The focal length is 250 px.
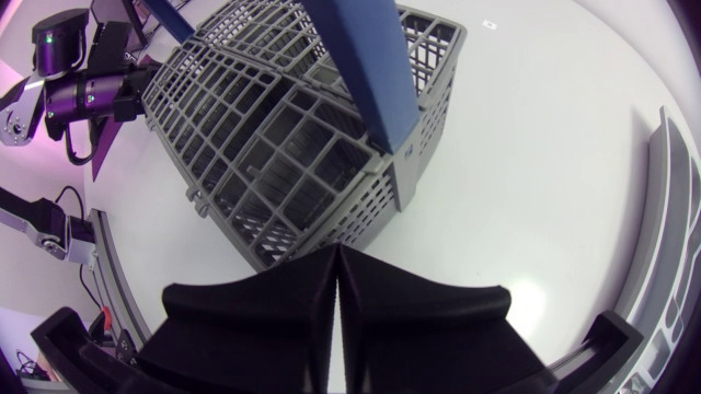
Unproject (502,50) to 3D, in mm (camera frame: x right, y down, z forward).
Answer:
(188, -156, 213)

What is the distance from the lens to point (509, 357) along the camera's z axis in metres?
0.03

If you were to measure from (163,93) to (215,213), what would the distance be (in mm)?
133

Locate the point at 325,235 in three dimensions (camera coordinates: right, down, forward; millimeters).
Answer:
(-6, 22, 103)

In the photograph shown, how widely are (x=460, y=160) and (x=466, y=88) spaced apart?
0.08 metres

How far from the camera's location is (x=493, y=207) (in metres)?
0.17

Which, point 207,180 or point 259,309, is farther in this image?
point 207,180

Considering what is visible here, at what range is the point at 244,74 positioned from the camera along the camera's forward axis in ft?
0.45

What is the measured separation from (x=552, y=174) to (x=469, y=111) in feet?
0.33

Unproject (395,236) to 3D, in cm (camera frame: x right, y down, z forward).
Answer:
(4.4, 4.1, 19.0)

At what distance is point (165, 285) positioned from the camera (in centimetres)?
24.1

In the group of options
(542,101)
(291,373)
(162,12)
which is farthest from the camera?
(542,101)

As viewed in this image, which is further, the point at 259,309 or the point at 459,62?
the point at 459,62

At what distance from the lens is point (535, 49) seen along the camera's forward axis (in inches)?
7.93

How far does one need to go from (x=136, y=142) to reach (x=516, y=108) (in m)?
0.60

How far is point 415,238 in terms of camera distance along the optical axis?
0.19 meters

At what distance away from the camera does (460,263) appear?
16.9 centimetres

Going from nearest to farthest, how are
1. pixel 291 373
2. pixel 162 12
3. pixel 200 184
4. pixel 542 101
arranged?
pixel 291 373
pixel 200 184
pixel 162 12
pixel 542 101

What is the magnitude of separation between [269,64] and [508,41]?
28.1 cm

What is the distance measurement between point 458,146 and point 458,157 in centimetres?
1.1

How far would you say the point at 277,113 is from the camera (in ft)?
0.40

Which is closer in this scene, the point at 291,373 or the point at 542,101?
the point at 291,373

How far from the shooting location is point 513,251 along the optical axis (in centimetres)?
15.9
